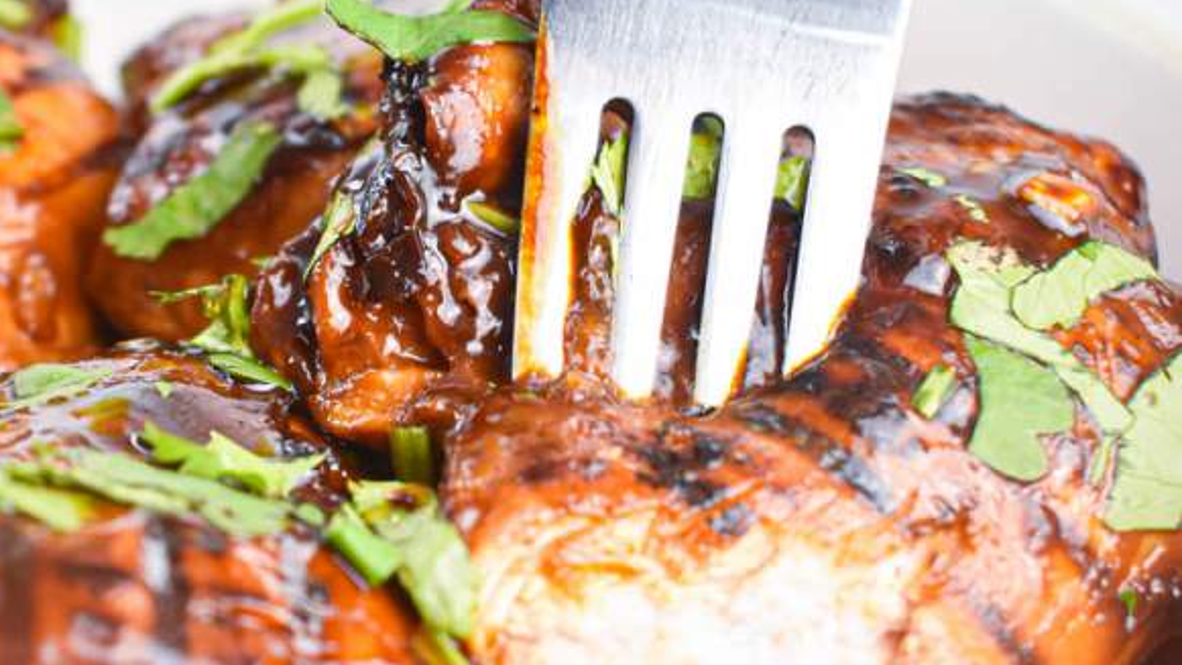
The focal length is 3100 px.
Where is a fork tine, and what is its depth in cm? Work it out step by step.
Position in the image: (552, 216)
Edges: (534, 377), (542, 37)
Apparent size = sqrt((542 - 534)^2 + (377 - 37)^2) = 340 px
Physical size: about 2.5 cm
Depth = focal length * physical size / apparent size = 3100 * 2.5 / 340 = 22.8 cm
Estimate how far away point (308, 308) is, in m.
0.237
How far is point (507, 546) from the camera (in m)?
0.216
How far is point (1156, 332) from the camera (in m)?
0.233
